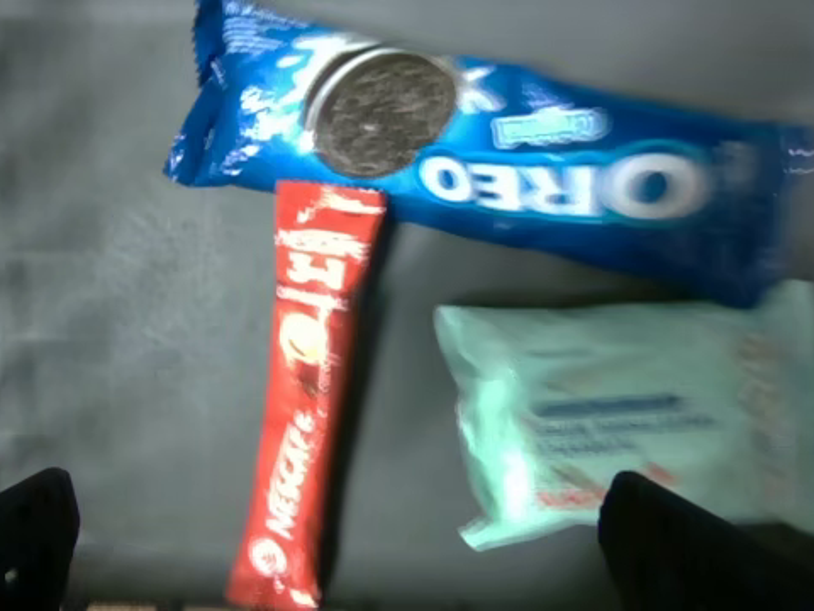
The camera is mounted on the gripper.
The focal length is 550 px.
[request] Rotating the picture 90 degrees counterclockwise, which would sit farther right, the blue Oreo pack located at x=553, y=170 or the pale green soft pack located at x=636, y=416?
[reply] The pale green soft pack
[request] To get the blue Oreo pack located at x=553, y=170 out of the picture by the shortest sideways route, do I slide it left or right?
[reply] Right
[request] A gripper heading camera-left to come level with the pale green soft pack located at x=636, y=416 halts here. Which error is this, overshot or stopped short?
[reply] Overshot
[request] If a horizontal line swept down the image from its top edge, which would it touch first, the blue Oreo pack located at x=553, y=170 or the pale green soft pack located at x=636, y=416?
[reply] The blue Oreo pack
